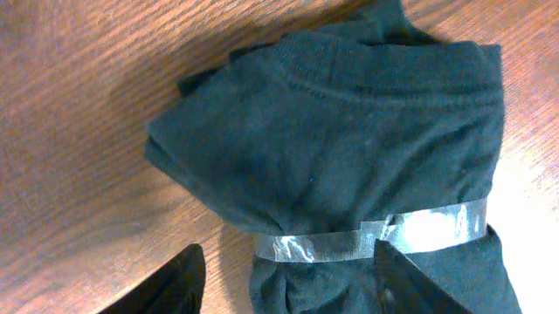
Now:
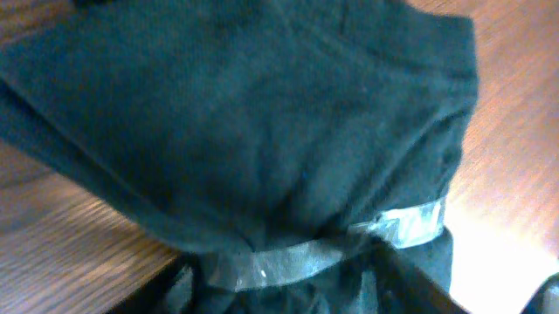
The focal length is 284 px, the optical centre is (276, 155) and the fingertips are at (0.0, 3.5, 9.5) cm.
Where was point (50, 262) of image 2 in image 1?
[184, 233]
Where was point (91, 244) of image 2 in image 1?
[205, 224]
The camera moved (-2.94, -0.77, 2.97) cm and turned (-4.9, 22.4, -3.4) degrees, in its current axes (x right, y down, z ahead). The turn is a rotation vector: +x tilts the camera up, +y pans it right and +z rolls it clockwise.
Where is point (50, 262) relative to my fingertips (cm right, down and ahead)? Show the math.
Same point in image 1: (184, 233)
Lens distortion: small
Without the rotation = (184, 233) rotated by (4.9, -22.4, 3.4) degrees = (34, 212)
Disparity in y = 212 - 262 = -50 px
Pixels from centre = 212 - 155 = 57 px
Depth = (focal length * move down - pixels from centre * move ahead) / disparity = (284 * (-0.77) - 57 * 2.97) / (-50) = (-218.68 - 169.29) / (-50) = -387.97 / (-50) = 7.8 cm
Right of the camera = (x - centre x) * depth / focal length = (50 - 276) * 7.8 / 284 = -6.2 cm
Down from the camera = (y - centre y) * depth / focal length = (262 - 155) * 7.8 / 284 = 2.9 cm
Offset = (right, down, depth) - fingertips = (-6.2, 2.9, 7.8) - (0.0, 3.5, 9.5) = (-6.2, -0.6, -1.7) cm
Would closing now pinch that exact spot? no
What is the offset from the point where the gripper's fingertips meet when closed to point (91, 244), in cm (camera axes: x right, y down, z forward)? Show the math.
Same point in image 1: (205, 224)
Lens distortion: small
Without the rotation = (205, 224) rotated by (4.9, -22.4, 3.4) degrees = (65, 201)
Disparity in y = 201 - 244 = -43 px
Pixels from centre = 201 - 155 = 46 px
Depth = (focal length * move down - pixels from centre * move ahead) / disparity = (284 * (-0.77) - 46 * 2.97) / (-43) = (-218.68 - 136.62) / (-43) = -355.3 / (-43) = 8.3 cm
Right of the camera = (x - centre x) * depth / focal length = (91 - 276) * 8.3 / 284 = -5.4 cm
Down from the camera = (y - centre y) * depth / focal length = (244 - 155) * 8.3 / 284 = 2.6 cm
Offset = (right, down, depth) - fingertips = (-5.4, 2.6, 8.3) - (0.0, 3.5, 9.5) = (-5.4, -0.9, -1.2) cm
Would closing now pinch that exact spot? no
